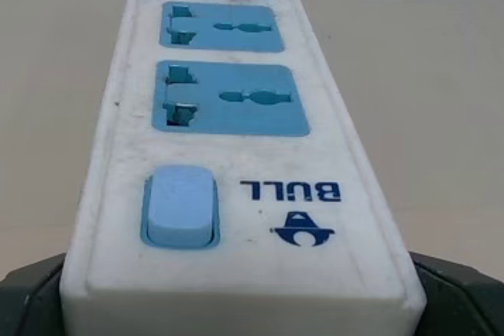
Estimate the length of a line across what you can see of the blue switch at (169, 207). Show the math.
True size: about 1.2 cm
Edges: (143, 207), (216, 207)
Apparent size = 216 - 143 = 73 px
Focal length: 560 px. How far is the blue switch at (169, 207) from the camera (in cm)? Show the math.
Depth = focal length * true size / apparent size = 560 * 1.2 / 73 = 9.2 cm
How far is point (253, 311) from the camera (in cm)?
8.2
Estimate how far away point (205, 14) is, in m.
0.156
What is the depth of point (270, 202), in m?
0.095
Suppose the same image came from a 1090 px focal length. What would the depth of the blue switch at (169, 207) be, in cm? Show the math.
Depth = focal length * true size / apparent size = 1090 * 1.2 / 73 = 17.9 cm
